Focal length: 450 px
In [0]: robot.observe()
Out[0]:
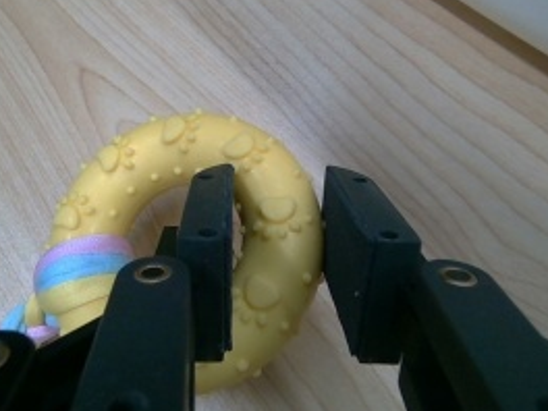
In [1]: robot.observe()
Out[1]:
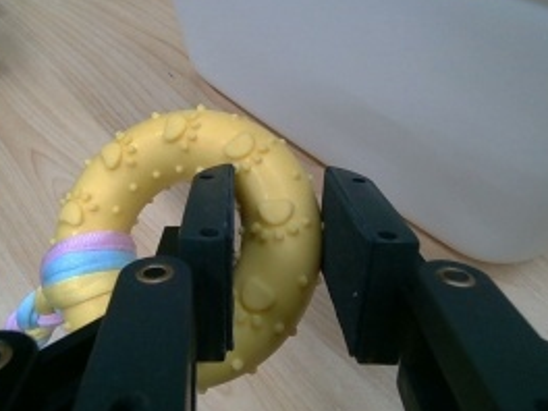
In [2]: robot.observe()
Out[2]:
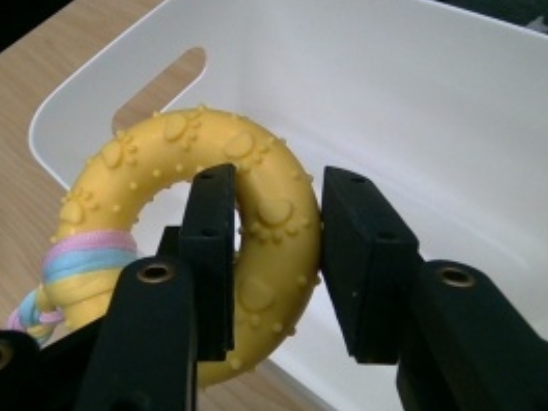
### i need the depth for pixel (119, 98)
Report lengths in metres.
Around 0.259 meters.

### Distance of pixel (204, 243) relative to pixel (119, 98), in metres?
Around 0.213 meters.

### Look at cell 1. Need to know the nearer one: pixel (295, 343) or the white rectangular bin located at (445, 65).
The white rectangular bin located at (445, 65).

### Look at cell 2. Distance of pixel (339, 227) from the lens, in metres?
Around 0.091 meters.

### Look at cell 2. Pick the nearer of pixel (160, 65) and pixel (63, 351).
Pixel (63, 351).

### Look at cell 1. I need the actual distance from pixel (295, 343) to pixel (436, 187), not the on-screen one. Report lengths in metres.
Around 0.097 meters.

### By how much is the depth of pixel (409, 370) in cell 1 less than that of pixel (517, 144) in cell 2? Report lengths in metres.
0.170 meters.

